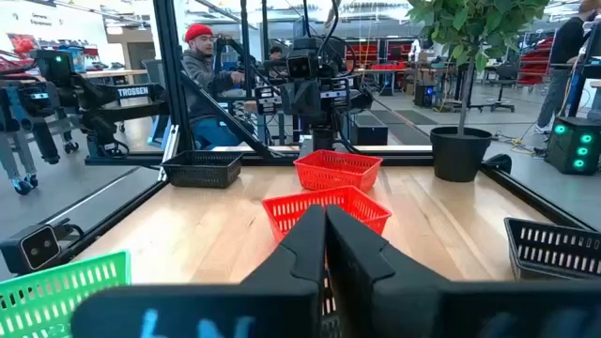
Query: What's the lateral misalignment of the green basket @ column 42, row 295 relative to the jaws in mm? Answer in a sentence.
Result: To line the gripper up with the green basket, it needs to move 267 millimetres to the left.
Query: Looking at this wrist-camera photo, should the end effector go up or down to be pointed right at the green basket? Answer in a sentence.
Result: Per the wrist feed, pointing the jaws at the green basket needs a move down.
Query: distance camera the green basket
Answer in mm. Answer in a sentence.
Result: The camera is separated from the green basket by 302 millimetres.
